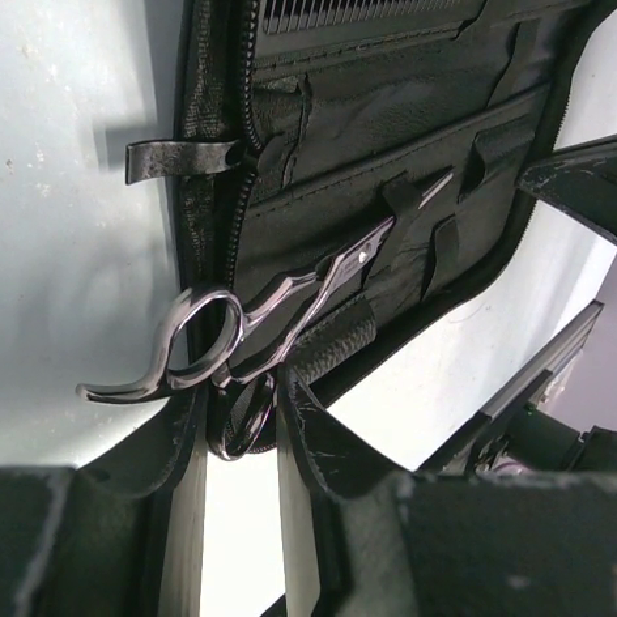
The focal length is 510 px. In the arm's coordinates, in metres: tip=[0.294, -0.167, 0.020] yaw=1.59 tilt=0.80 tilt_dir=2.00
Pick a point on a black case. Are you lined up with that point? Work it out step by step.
Black case: at (331, 97)
Spot straight below the gripper: (243, 368)
Error right in the picture ≈ 0.034 m
Error up in the picture ≈ 0.069 m
Picture right, in the arm's axes = (cos(yaw), sin(yaw)) = (cos(1.59), sin(1.59)) = (-0.019, 1.000)
Picture up, in the arm's axes = (-sin(yaw), cos(yaw)) = (-1.000, -0.019)
Move = error right × picture right + error up × picture up = 0.034 × (-0.019, 1.000) + 0.069 × (-1.000, -0.019) = (-0.070, 0.033) m
Goal = tip + move = (0.294, -0.167) + (-0.070, 0.033) = (0.224, -0.134) m
Length of the move = √((-0.070)² + 0.033²) = 0.077 m
Lined up (within 0.02 m)? 0.077 ≥ 0.02, so no
